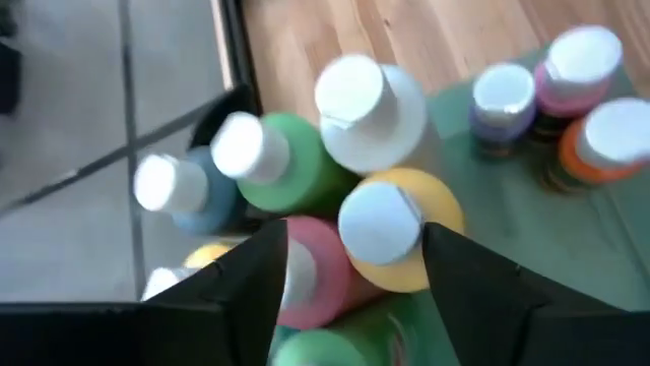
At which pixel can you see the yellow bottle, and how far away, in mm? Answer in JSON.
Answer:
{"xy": [399, 229], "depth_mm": 107}

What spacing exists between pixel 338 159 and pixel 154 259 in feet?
5.436

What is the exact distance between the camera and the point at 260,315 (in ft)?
0.258

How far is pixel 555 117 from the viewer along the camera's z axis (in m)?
0.172

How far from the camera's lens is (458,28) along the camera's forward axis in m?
0.282

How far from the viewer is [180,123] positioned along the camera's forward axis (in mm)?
1622

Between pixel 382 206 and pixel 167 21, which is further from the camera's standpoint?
pixel 167 21

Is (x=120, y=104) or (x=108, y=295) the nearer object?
(x=108, y=295)

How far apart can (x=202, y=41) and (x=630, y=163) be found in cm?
184.7

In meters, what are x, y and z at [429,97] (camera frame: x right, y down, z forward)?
(0.087, -0.077, 0.282)

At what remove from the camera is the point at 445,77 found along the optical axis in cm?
28.0

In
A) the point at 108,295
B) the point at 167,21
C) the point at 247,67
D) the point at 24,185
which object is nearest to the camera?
the point at 247,67

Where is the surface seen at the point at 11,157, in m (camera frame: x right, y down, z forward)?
(-2.205, -0.206, 2.273)

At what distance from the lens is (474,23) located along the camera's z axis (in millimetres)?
277

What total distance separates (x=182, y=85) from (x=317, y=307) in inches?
70.06

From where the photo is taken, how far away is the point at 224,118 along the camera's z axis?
31.8 cm

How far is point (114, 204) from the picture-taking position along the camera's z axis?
1737 mm
